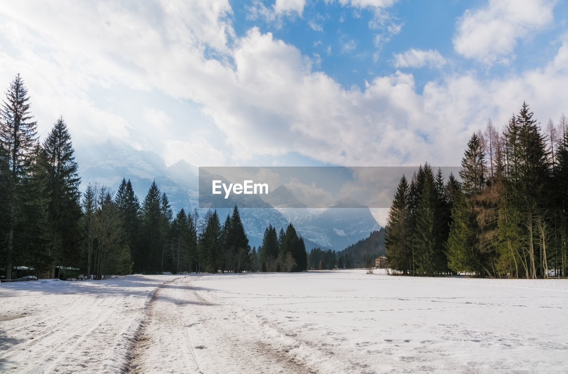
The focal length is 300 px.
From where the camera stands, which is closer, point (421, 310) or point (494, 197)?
point (421, 310)

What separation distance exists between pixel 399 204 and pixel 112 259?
140 feet

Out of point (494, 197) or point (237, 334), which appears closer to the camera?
point (237, 334)

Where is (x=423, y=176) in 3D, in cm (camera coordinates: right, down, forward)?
(2347, -175, 5116)

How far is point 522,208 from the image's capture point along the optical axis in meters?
30.3

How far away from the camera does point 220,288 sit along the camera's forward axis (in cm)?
2273

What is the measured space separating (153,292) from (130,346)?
12976 mm

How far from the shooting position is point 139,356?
574cm

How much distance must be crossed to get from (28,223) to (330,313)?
27.6 m

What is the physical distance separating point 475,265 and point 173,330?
38091mm

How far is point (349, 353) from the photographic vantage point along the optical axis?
581 centimetres

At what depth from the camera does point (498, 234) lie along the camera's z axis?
3216 cm

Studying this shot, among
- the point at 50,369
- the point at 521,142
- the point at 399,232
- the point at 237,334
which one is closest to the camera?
the point at 50,369

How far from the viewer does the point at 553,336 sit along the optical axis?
7.33m

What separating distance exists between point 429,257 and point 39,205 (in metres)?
45.6

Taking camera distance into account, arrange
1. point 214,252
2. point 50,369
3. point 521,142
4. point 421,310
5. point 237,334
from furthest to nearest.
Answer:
point 214,252, point 521,142, point 421,310, point 237,334, point 50,369

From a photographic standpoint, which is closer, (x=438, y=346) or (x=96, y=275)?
(x=438, y=346)

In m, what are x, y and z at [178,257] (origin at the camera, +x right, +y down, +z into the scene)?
(-23.08, 15.50, 66.62)

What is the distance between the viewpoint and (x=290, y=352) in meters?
5.99

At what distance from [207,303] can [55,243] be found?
25.9 metres

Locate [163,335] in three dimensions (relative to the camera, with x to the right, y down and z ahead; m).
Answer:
(-2.91, 3.58, 7.32)

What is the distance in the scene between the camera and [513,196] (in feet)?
103

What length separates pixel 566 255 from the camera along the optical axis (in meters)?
29.2
